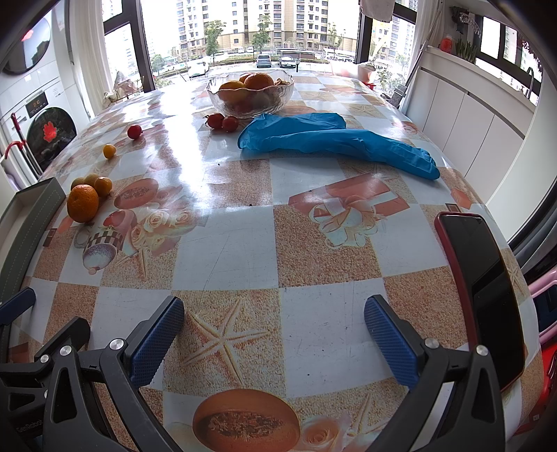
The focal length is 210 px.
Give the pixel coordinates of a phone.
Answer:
(484,285)

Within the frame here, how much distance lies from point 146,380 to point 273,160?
7.59 inches

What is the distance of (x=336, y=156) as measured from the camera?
0.647 feet

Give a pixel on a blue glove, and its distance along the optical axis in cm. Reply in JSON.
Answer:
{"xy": [334, 139], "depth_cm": 18.4}

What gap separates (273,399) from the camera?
0.083 metres

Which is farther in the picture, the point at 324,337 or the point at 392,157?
the point at 392,157

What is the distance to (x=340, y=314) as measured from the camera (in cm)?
11.0

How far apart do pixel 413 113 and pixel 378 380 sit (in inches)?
77.33

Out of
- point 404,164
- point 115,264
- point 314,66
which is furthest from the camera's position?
point 314,66

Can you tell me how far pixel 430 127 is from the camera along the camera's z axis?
114.2cm

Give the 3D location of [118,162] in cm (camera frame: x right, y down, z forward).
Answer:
(-20.1, -9.8, 21.3)

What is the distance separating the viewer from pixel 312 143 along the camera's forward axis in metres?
0.187

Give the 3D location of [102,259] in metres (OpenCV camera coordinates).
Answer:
(-0.136, 0.017, 0.131)

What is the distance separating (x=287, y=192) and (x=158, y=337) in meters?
0.134

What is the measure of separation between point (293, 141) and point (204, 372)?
19.6 cm

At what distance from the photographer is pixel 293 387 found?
0.286 feet

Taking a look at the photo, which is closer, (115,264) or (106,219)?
(115,264)

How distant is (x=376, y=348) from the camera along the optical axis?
96 millimetres

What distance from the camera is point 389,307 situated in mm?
92
